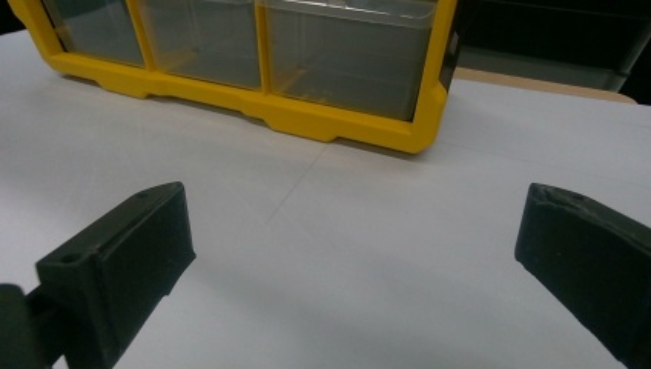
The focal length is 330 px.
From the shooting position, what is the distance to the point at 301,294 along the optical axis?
159 mm

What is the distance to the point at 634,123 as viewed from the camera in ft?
0.960

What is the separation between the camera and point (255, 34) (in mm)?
239

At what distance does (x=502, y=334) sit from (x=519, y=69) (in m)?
1.449

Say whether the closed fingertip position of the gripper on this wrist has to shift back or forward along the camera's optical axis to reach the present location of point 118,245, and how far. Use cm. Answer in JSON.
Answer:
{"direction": "back", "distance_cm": 5.7}

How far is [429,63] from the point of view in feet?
0.650

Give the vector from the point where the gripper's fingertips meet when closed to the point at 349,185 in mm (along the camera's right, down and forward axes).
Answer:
(8, -8, 111)

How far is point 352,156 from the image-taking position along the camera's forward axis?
0.249 metres

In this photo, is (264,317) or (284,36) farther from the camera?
(284,36)

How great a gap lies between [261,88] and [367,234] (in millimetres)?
149

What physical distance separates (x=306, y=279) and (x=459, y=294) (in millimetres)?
75

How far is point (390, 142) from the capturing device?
0.237 meters

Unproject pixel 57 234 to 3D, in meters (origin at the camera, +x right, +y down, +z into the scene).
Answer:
(-0.148, 0.027, 0.183)

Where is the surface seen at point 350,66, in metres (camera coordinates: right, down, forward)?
(0.018, -0.082, 0.230)

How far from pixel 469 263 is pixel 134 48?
12.56 inches

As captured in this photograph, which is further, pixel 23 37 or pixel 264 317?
pixel 23 37

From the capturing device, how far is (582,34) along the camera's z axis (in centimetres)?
117.3

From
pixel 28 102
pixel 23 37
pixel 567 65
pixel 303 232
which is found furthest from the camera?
pixel 567 65

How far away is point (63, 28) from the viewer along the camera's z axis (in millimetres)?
315

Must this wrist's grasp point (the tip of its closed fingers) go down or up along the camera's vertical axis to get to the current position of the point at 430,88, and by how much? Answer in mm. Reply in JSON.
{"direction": "up", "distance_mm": 68}

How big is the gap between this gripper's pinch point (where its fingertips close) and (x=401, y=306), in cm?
7.0

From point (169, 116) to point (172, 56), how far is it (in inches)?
2.00

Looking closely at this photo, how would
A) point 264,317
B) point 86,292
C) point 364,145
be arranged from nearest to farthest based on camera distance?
point 86,292 < point 264,317 < point 364,145

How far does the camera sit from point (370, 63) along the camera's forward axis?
0.223m

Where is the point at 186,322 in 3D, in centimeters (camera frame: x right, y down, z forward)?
(-6.1, 6.0, 14.7)

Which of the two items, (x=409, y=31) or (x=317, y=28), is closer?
(x=409, y=31)

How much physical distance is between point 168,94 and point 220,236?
178mm
